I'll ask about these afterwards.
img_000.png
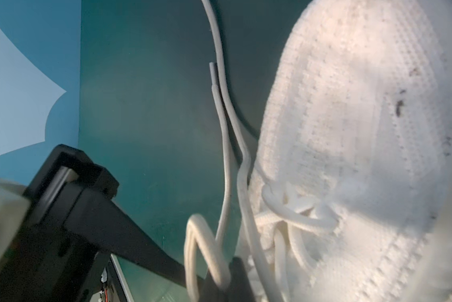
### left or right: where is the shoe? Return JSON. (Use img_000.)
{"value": "right"}

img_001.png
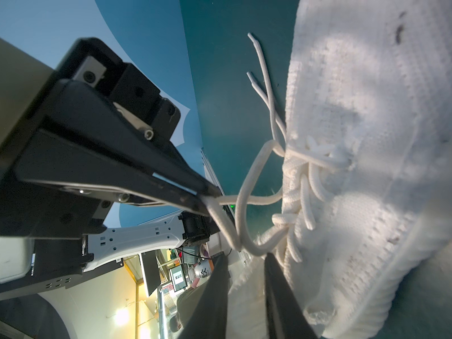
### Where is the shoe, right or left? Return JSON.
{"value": "right"}

